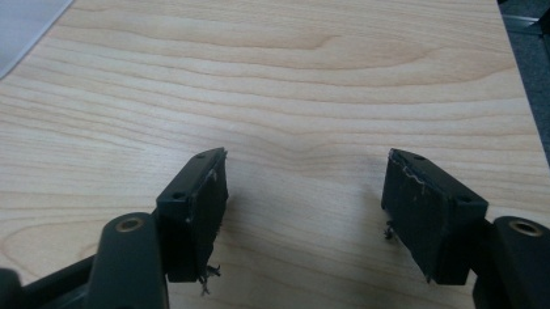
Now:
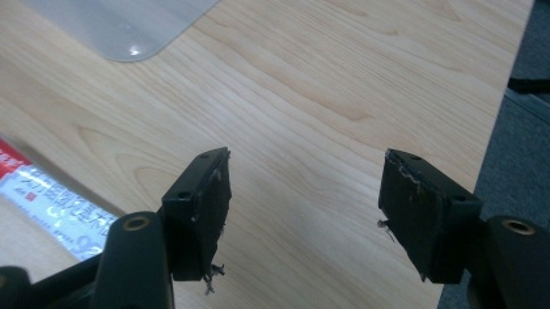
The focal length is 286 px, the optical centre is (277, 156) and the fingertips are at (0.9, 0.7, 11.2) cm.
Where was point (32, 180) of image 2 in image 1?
out of view
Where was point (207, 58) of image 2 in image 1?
[86, 52]
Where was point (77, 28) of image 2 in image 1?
out of view
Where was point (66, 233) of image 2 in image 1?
out of view
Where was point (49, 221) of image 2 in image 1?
out of view
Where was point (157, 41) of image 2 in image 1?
[8, 56]
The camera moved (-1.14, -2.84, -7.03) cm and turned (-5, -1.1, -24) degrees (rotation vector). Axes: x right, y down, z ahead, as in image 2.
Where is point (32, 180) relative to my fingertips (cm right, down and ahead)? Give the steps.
Match in image 1: out of view, so can't triangulate
Estimated depth ≈ 14.5 cm
Right of the camera = (x - centre x) * depth / focal length = (32 - 277) * 14.5 / 286 = -12.4 cm
Down from the camera = (y - centre y) * depth / focal length = (180 - 156) * 14.5 / 286 = 1.2 cm
Offset = (right, down, depth) - fingertips = (-12.4, 1.2, 14.5) - (0.9, 0.7, 11.2) = (-13.3, 0.5, 3.3) cm
If I closed now, would that point be between the fingertips? no
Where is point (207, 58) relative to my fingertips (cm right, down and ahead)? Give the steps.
Match in image 1: (86, 52)
Lens distortion: small
Without the rotation = (86, 52) rotated by (5, 1.1, 24) degrees = (151, -47)
Shift in y = -47 - 58 = -105 px
Pixels from centre = -47 - 156 = -203 px
Depth = (focal length * move down - pixels from centre * move ahead) / shift = (286 * (-2.84) - (-203) * (-7.03)) / (-105) = (-812.24 - 1427.09) / (-105) = -2239.33 / (-105) = 21.3 cm
Right of the camera = (x - centre x) * depth / focal length = (207 - 277) * 21.3 / 286 = -5.2 cm
Down from the camera = (y - centre y) * depth / focal length = (58 - 156) * 21.3 / 286 = -7.3 cm
Offset = (right, down, depth) - fingertips = (-5.2, -7.3, 21.3) - (0.9, 0.7, 11.2) = (-6.1, -8.0, 10.1) cm
If I closed now, would that point be between the fingertips? no
